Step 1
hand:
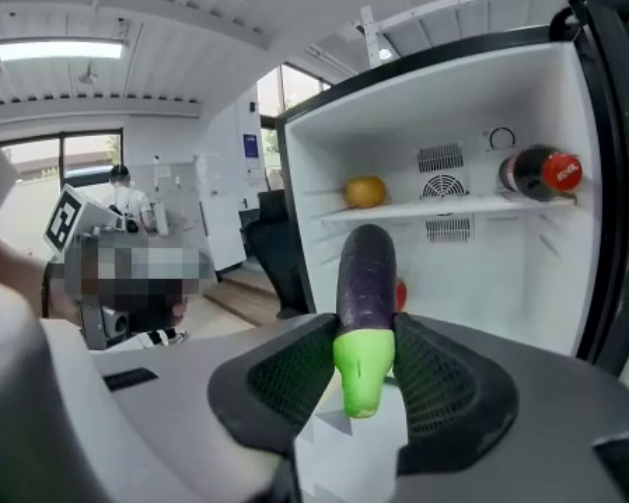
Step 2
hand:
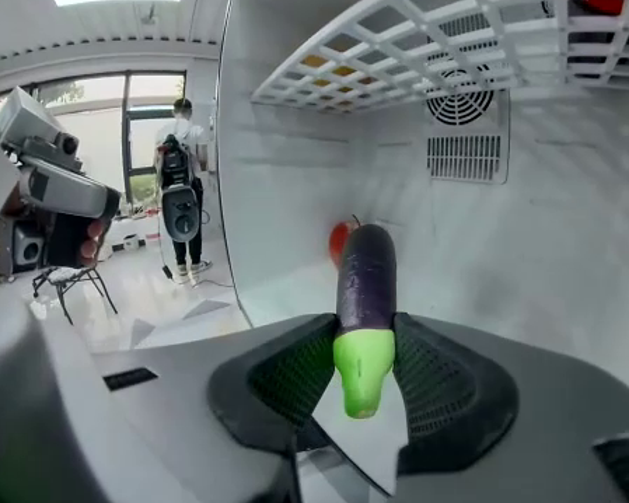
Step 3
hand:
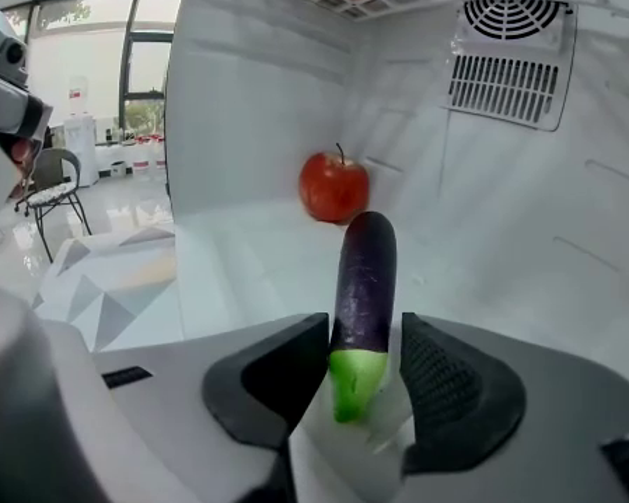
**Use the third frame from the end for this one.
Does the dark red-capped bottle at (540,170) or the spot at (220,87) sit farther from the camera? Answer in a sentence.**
Comparing how far the dark red-capped bottle at (540,170) and the spot at (220,87) are from the camera, the farther is the spot at (220,87).

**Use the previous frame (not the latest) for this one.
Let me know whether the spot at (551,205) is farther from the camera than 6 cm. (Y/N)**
Y

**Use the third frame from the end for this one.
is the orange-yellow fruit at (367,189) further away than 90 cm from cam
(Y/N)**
N

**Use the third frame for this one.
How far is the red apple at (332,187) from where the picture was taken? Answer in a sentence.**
The camera is separated from the red apple at (332,187) by 21 cm.

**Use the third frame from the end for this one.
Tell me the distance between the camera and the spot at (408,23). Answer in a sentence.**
From where the picture was taken, the spot at (408,23) is about 52 cm away.

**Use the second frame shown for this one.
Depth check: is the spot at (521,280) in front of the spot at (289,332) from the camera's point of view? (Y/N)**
N

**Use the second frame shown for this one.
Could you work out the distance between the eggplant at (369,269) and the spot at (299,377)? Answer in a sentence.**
From the eggplant at (369,269) to the spot at (299,377) it is 7 cm.

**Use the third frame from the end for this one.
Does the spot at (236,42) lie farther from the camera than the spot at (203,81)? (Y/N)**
N

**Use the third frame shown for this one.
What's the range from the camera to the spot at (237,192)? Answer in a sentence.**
The photo places the spot at (237,192) at a depth of 23 cm.

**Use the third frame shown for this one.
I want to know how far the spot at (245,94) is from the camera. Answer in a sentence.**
From where the picture was taken, the spot at (245,94) is about 18 cm away.

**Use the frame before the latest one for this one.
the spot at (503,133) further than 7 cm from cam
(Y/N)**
Y

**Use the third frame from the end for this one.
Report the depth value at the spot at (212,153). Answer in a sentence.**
From the lens, the spot at (212,153) is about 308 cm away.

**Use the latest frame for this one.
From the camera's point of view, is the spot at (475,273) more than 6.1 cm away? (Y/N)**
Y

